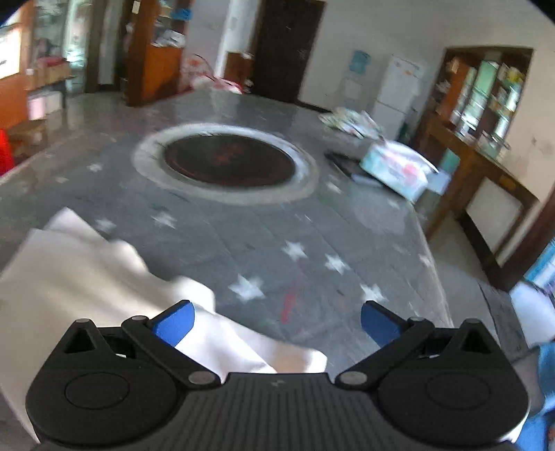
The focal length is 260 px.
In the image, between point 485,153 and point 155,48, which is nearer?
point 485,153

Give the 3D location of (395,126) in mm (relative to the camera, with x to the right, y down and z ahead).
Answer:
(1771, -1698, 3285)

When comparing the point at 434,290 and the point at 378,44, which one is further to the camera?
the point at 378,44

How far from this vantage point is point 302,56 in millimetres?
3395

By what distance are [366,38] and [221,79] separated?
2.334 metres

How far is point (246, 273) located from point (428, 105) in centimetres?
445.5

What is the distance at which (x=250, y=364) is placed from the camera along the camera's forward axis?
142mm

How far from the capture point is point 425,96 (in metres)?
3.162

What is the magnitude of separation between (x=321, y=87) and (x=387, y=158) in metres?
3.982

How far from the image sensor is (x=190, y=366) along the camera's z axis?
60 mm

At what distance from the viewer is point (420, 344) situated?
69 millimetres

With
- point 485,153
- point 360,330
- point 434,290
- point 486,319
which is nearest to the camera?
point 360,330

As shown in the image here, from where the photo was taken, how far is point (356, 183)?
438 millimetres

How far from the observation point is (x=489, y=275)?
4.970ft

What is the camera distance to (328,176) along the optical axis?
43.2 cm

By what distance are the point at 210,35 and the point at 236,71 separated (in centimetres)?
72.9

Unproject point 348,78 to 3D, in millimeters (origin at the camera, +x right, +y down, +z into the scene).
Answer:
(1127, -2546, 3369)

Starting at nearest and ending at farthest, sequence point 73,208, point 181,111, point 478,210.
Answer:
1. point 73,208
2. point 181,111
3. point 478,210

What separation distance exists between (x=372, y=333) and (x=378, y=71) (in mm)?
4318

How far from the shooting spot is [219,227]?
269mm

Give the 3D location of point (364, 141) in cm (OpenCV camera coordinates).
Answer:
(25.6, -29.1, 69.2)

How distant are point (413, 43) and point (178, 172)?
440.9 cm

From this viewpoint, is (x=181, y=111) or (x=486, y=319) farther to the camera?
(x=486, y=319)
